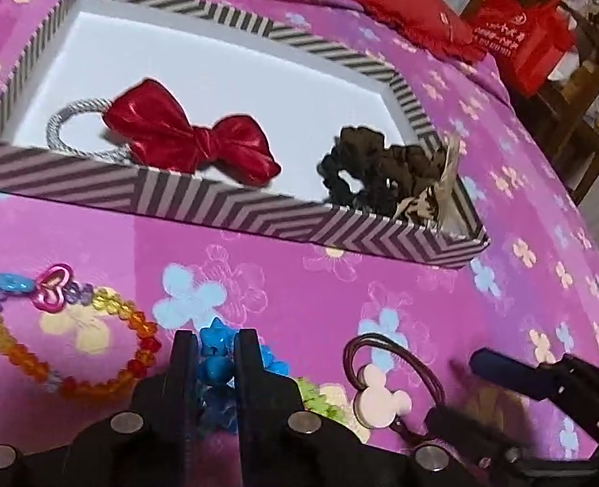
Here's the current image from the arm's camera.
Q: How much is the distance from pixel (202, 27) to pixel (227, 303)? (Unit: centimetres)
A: about 27 centimetres
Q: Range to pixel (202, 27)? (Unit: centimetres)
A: about 33 centimetres
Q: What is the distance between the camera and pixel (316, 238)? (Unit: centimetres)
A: about 25 centimetres
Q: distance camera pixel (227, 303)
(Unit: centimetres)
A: about 20 centimetres
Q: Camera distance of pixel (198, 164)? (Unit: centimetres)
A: about 24 centimetres
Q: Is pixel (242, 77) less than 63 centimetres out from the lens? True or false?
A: true
